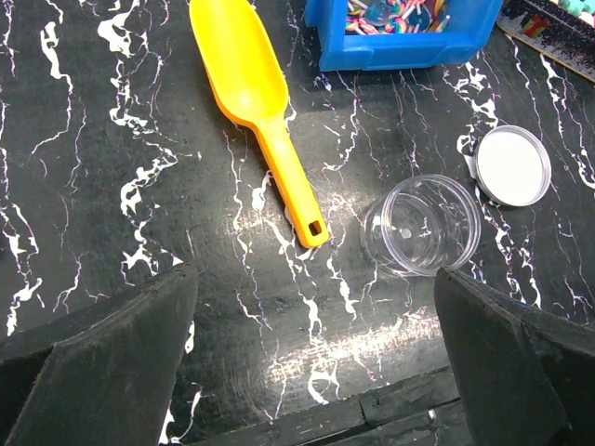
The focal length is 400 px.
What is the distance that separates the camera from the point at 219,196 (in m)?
0.35

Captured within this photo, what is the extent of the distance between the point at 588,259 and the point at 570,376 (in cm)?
42.4

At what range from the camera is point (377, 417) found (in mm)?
350

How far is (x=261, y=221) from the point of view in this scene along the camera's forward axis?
355 millimetres

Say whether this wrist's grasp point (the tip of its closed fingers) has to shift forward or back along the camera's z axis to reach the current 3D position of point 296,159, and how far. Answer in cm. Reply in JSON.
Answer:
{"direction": "forward", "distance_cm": 18.4}

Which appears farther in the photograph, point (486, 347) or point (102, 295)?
point (102, 295)

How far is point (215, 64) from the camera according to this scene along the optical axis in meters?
0.33

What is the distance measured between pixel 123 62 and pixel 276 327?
0.27 meters

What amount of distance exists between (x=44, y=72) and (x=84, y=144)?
0.07 m

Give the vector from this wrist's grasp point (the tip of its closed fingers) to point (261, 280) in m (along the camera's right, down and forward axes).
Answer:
(-0.036, 0.030, 0.198)

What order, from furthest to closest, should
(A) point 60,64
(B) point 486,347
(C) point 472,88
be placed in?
1. (C) point 472,88
2. (A) point 60,64
3. (B) point 486,347

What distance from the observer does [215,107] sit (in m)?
0.37

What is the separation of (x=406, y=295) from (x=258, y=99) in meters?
0.22

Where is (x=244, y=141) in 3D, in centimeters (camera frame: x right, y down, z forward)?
(-4.7, -7.3, 36.5)

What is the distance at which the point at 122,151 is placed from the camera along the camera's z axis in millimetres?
347

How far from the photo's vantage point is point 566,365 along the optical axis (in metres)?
0.07

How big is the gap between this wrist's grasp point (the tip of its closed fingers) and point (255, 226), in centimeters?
21.0

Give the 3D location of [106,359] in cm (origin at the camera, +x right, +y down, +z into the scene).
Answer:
(-4.2, 3.0, 9.0)

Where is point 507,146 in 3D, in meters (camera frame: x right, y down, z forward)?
(0.218, -0.080, 0.405)

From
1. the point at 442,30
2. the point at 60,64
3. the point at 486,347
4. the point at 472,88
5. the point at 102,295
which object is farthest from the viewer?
the point at 472,88

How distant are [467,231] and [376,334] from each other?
11.9 cm

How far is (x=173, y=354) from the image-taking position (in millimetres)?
129

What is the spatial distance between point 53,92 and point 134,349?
0.33 meters

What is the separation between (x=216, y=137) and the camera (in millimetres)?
362

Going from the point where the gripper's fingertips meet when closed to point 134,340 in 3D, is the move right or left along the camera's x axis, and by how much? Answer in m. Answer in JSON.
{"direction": "left", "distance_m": 0.047}

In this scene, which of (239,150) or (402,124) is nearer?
(239,150)
